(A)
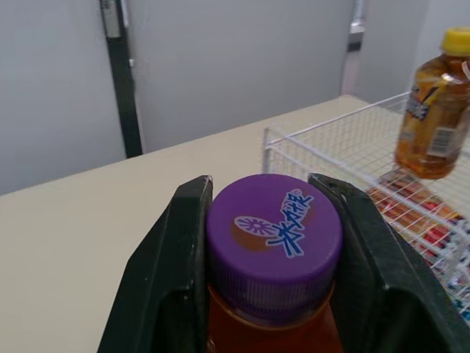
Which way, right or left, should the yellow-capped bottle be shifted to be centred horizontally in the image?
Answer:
left
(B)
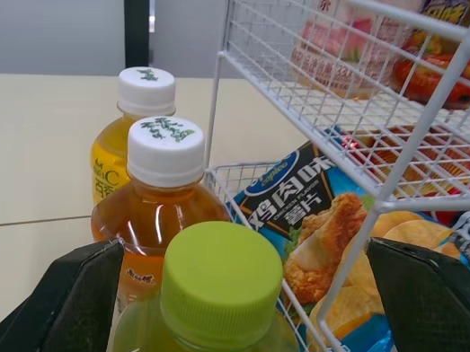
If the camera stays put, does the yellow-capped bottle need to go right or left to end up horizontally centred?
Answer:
right
